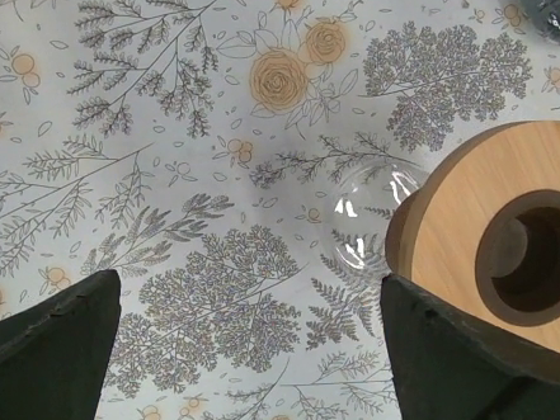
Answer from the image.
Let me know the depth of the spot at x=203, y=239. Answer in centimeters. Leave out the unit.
33.0
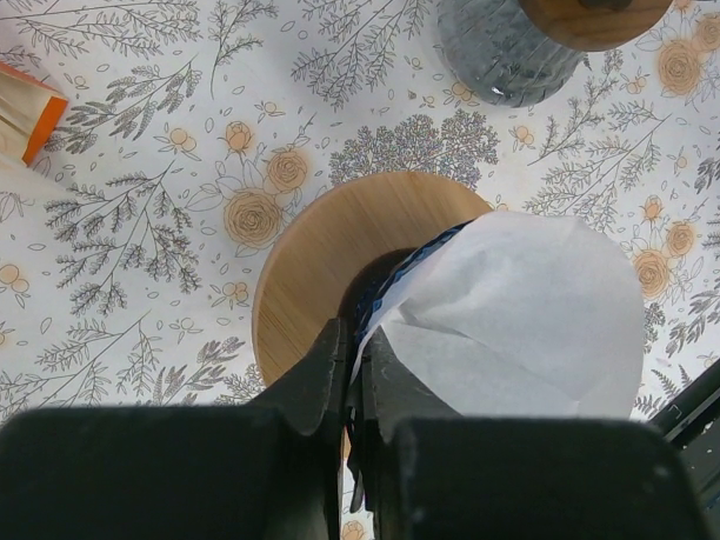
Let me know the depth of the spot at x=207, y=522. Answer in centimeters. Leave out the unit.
2.9
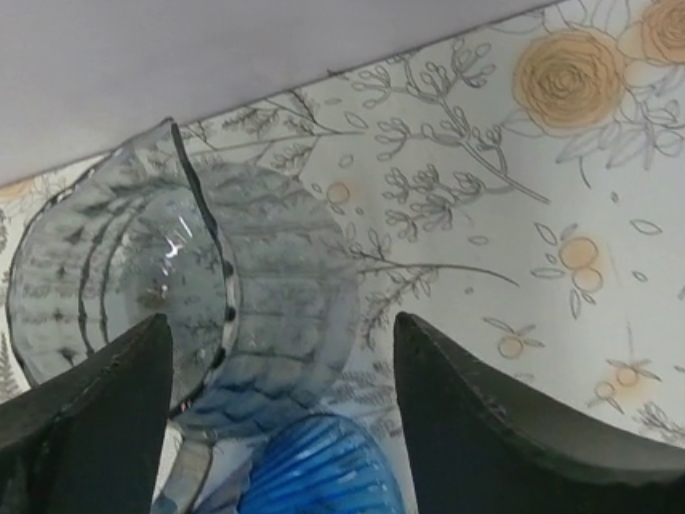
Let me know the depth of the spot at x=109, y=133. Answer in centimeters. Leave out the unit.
27.3
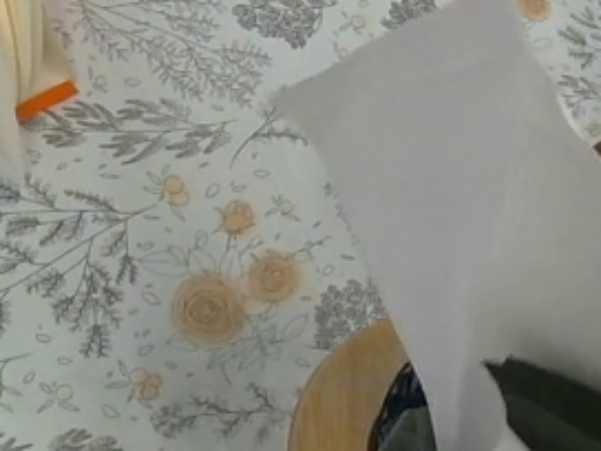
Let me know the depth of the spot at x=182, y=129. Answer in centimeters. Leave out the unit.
50.9
